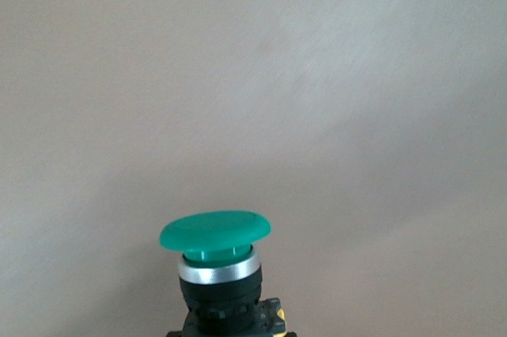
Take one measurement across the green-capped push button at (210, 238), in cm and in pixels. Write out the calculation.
Real span ≈ 3.8 cm
Endpoints: (162, 244), (268, 233)
Apparent span = √((268 - 162)² + (244 - 233)²) = 107 px
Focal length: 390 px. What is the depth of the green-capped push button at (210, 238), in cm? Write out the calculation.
Depth = focal length · real span / apparent span = 390 · 3.8 / 107 = 13.9 cm
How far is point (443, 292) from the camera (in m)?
0.283
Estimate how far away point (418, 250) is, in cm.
27.6
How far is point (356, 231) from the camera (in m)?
0.271
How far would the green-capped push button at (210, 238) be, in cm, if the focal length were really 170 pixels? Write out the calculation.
Depth = focal length · real span / apparent span = 170 · 3.8 / 107 = 6.0 cm
